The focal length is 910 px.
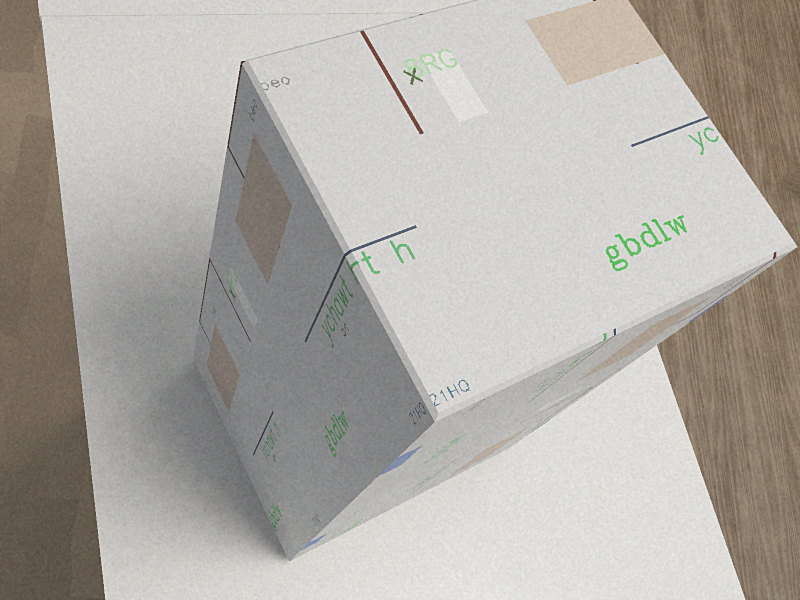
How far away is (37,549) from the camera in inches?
25.75

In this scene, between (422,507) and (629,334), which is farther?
(422,507)

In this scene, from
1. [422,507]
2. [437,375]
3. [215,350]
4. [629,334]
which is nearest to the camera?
[437,375]

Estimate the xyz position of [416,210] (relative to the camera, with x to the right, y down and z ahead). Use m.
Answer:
(0.002, -0.014, 0.137)

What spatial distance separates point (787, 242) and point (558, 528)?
140mm

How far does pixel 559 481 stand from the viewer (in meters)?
0.275

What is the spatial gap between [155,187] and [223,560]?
11.5 centimetres

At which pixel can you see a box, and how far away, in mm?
(454, 245), 136 mm

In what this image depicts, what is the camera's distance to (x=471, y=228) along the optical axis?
13.8 centimetres

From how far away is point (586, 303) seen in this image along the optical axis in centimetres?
13.8

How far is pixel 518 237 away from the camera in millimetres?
140

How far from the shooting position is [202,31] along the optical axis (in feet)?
1.009

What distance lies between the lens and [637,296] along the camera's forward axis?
141 mm

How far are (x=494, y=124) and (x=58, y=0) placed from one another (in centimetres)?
20.8

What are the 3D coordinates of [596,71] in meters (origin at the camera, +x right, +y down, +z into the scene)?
(0.034, -0.040, 0.158)

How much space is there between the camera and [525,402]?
166 millimetres

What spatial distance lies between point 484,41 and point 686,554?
187 mm

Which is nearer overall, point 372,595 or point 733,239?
point 733,239
